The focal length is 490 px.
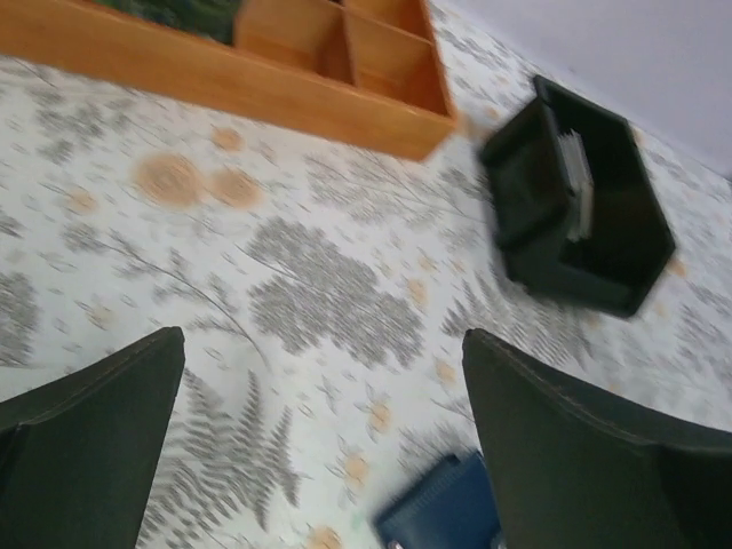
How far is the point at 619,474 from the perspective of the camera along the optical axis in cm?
7.4

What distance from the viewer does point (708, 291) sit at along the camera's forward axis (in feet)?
1.89

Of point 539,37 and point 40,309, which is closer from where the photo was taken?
point 40,309

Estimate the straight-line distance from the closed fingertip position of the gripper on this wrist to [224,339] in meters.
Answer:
0.13

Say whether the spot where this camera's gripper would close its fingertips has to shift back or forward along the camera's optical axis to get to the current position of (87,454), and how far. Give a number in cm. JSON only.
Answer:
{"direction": "back", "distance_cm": 6.1}

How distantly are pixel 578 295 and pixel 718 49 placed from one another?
17.06 inches

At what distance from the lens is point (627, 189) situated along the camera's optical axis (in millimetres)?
442

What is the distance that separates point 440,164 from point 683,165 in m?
0.47

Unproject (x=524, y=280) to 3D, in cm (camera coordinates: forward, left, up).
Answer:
(39.4, -12.3, -0.5)

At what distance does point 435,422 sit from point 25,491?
265mm

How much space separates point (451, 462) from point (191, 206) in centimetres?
22.0

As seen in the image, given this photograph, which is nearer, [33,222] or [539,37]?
[33,222]

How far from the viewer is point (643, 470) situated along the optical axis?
2.70 inches

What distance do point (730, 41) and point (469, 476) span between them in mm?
612

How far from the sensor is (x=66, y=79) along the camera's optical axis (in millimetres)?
282

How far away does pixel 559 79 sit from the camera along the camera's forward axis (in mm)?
634

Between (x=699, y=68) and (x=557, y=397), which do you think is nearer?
(x=557, y=397)

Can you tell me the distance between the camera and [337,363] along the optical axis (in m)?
0.29

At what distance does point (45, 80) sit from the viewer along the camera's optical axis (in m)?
0.27

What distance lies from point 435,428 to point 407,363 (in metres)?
0.04

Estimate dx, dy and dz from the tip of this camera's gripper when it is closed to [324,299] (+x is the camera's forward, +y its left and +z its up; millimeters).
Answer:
(160, 14, 5)

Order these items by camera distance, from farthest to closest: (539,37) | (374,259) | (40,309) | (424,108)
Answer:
(539,37) > (424,108) > (374,259) > (40,309)

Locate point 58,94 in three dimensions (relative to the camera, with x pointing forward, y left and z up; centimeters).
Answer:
(27.5, 18.0, 10.6)

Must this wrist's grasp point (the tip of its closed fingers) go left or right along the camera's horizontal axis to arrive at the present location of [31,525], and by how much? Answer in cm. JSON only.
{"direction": "left", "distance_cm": 3.9}

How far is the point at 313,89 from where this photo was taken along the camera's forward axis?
329 mm

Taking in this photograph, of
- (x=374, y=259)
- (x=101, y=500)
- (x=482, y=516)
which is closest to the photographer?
(x=101, y=500)

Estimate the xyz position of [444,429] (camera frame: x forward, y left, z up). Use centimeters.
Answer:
(31.1, -4.9, -9.7)
